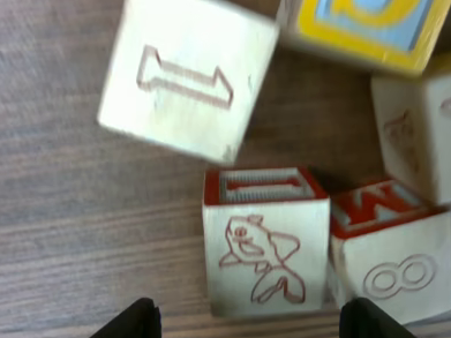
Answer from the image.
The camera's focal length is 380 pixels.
[request] Is it wrong to say that the red-and-white cube @ (390, 230) sits left of the white cube @ (195, 44) from the camera's point of view?
[reply] Yes.
[request] If the red-and-white cube @ (390, 230) were shoved sideways into the white cube @ (195, 44), which side of the red-and-white cube @ (390, 230) would take the hit, right or left, as the camera sees it?
[reply] Left.
